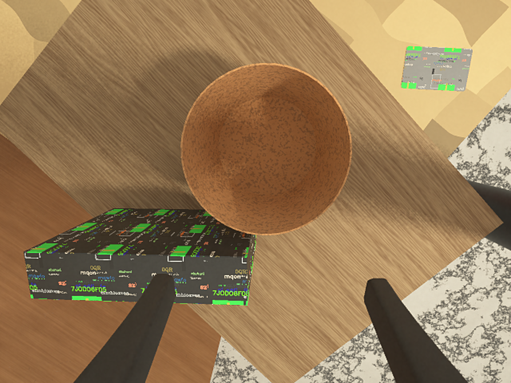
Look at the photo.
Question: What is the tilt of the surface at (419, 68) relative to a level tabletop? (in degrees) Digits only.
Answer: 0

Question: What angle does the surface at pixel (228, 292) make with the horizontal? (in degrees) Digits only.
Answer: 0

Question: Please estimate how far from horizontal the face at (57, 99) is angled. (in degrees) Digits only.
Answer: 0

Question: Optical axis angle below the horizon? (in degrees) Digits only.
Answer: 78

